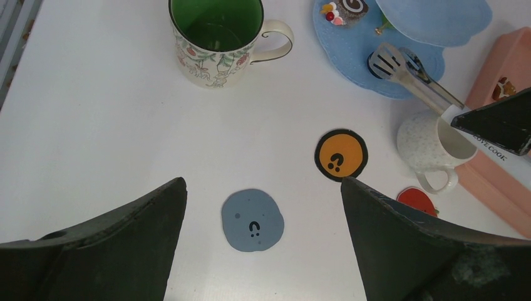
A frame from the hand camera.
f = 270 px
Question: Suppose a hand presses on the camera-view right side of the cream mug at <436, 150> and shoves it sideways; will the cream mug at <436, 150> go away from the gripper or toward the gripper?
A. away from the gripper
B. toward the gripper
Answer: B

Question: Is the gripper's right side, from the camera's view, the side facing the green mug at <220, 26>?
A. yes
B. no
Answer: B

